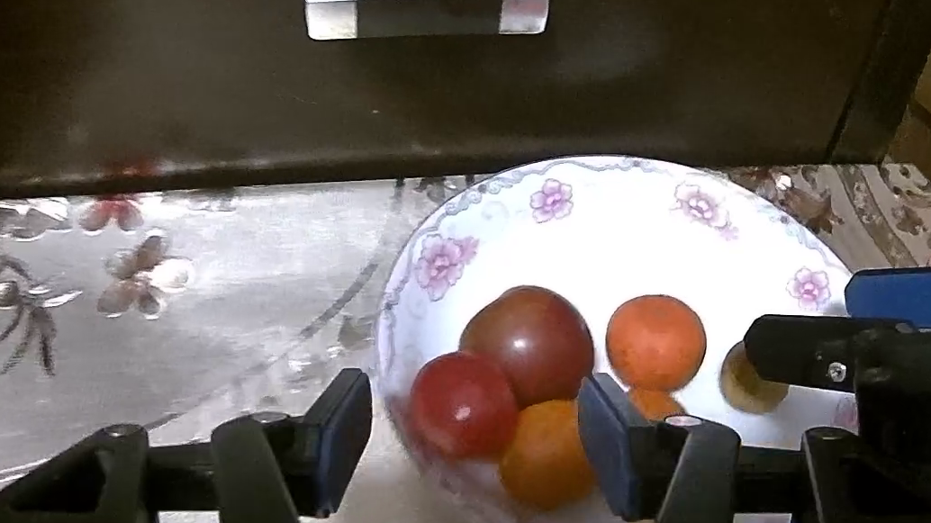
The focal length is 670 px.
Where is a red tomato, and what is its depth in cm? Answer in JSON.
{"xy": [462, 400], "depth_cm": 17.5}
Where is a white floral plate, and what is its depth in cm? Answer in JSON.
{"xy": [612, 229], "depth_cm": 27.8}
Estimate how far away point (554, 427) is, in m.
0.183
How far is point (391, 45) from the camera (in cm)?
26.4
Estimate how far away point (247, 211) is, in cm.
28.4
